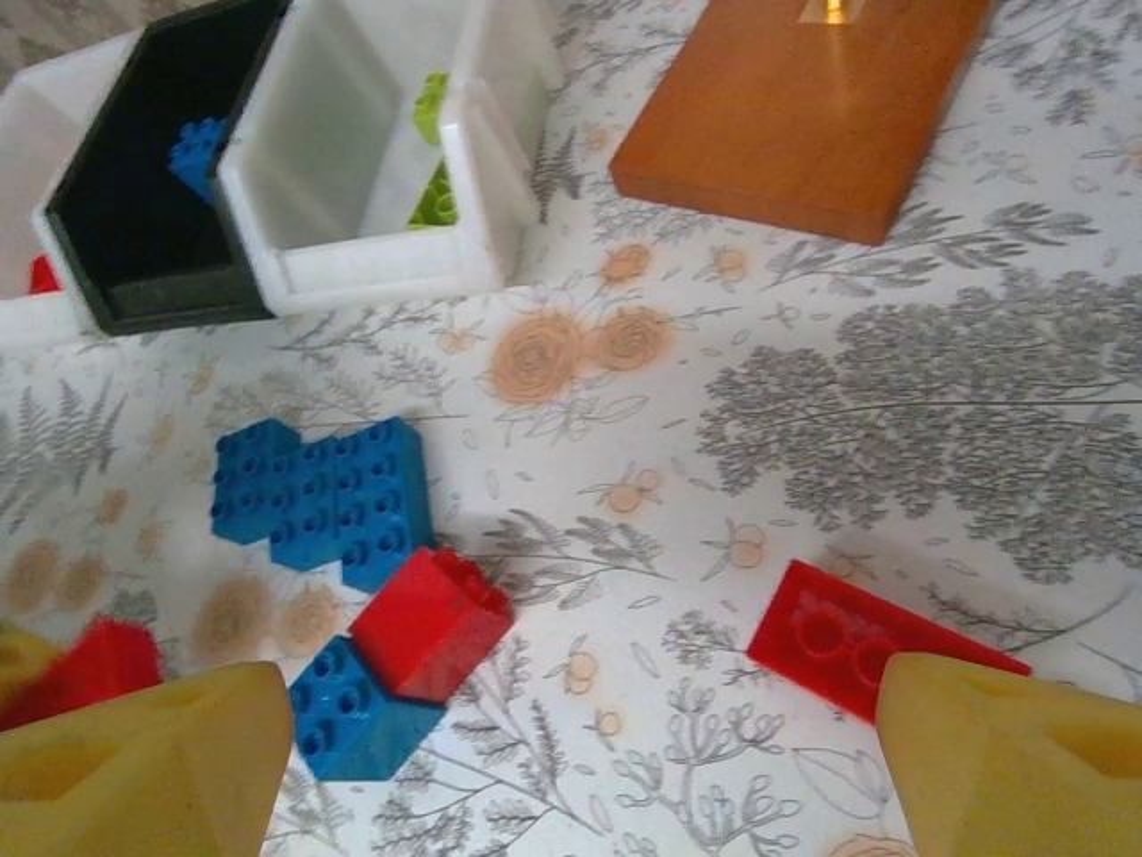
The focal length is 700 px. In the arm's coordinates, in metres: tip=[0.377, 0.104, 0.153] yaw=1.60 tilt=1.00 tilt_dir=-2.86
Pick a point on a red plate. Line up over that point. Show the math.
Red plate: pixel (857, 629)
Where the gripper would land: (750, 757)
Gap right in the image ≈ 0.037 m
Gap up in the image ≈ 0.029 m
Image right, in the arm's axes = (cos(yaw), sin(yaw)) = (cos(1.60), sin(1.60)) = (-0.029, 1.000)
Image up, in the arm's axes = (-sin(yaw), cos(yaw)) = (-1.000, -0.029)
Move = gap right × image right + gap up × image up = 0.037 × (-0.029, 1.000) + 0.029 × (-1.000, -0.029) = (-0.030, 0.036) m
Goal = tip + move = (0.377, 0.104) + (-0.030, 0.036) = (0.347, 0.140) m
Distance to move = √((-0.030)² + 0.036²) = 0.047 m
Lined up before moving (within 0.02 m)? 0.047 ≥ 0.02, so no
